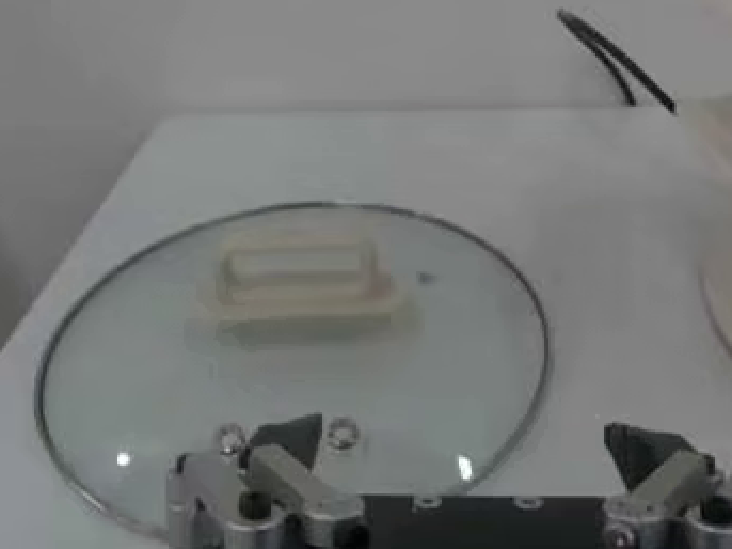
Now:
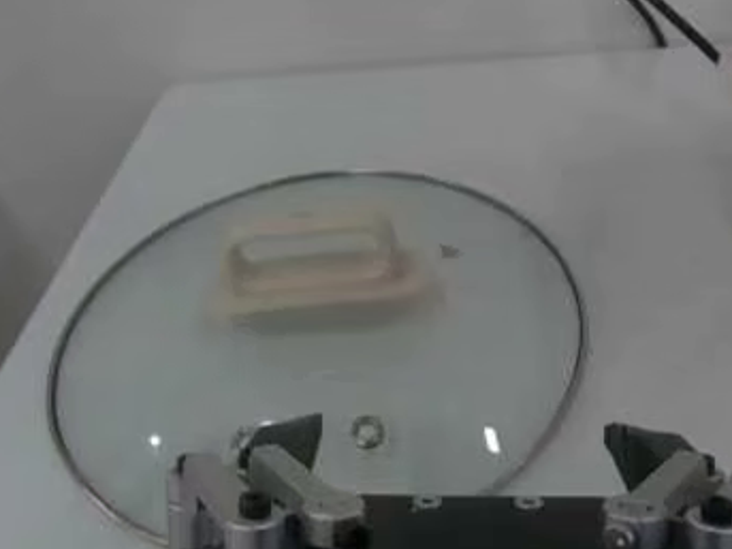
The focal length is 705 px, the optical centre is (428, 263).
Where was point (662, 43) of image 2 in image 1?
[631, 102]
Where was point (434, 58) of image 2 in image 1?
[417, 104]
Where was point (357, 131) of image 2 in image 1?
[342, 166]
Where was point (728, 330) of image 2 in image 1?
[682, 357]
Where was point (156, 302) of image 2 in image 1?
[145, 312]
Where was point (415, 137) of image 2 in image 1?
[397, 174]
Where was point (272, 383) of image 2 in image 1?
[254, 390]
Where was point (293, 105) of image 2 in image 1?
[282, 140]
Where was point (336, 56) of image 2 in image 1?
[325, 97]
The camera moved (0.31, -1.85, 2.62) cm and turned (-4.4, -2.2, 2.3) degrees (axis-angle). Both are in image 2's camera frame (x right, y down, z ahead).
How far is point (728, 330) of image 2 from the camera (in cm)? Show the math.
Match in image 1: (682, 357)
Lens distortion: small
Without the rotation = (682, 357) rotated by (4.4, 2.2, -2.3) degrees = (714, 292)
Parallax in y = 292 − 330 = -38 px
Pixels from centre = 292 − 263 = 29 px
Depth = (focal length × move down − pixels from centre × move ahead) / parallax = (705 × (-1.85) − 29 × 2.62) / (-38) = (-1304.25 − 75.98) / (-38) = -1380.23 / (-38) = 36.3 cm
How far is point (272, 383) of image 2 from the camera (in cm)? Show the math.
Match in image 1: (254, 390)
Lens distortion: small
Without the rotation = (254, 390) rotated by (4.4, 2.2, -2.3) degrees = (288, 340)
Parallax in y = 340 − 383 = -43 px
Pixels from centre = 340 − 263 = 77 px
Depth = (focal length × move down − pixels from centre × move ahead) / parallax = (705 × (-1.85) − 77 × 2.62) / (-43) = (-1304.25 − 201.74) / (-43) = -1505.99 / (-43) = 35.0 cm
